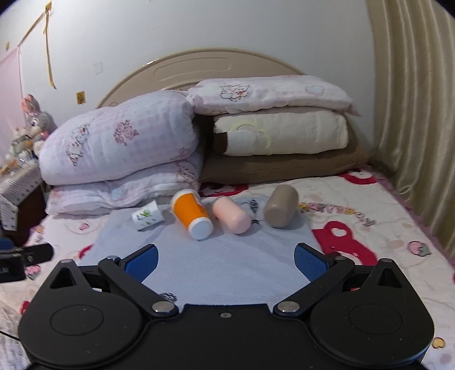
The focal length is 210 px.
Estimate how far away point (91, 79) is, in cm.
98.0
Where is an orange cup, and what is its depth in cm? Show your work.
Position in the image: (188, 210)
Endpoints: (180, 221), (204, 208)
Span in the image = √((204 − 180)² + (221 − 208)²) = 27 px
True span ≈ 7.2 cm
Distance = focal length × true span ÷ span in the image = 210 × 7.2 ÷ 27 = 56.0 cm
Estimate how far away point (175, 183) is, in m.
0.63
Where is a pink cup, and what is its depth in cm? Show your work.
Position in the image: (226, 211)
Endpoints: (216, 200), (247, 230)
Span in the image = √((247 − 216)² + (230 − 200)²) = 43 px
True span ≈ 11.3 cm
Distance = focal length × true span ÷ span in the image = 210 × 11.3 ÷ 43 = 55.2 cm
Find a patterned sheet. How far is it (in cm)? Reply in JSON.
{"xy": [357, 220], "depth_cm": 52.7}
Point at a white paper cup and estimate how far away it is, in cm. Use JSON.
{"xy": [149, 215], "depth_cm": 55.6}
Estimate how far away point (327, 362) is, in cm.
3.3
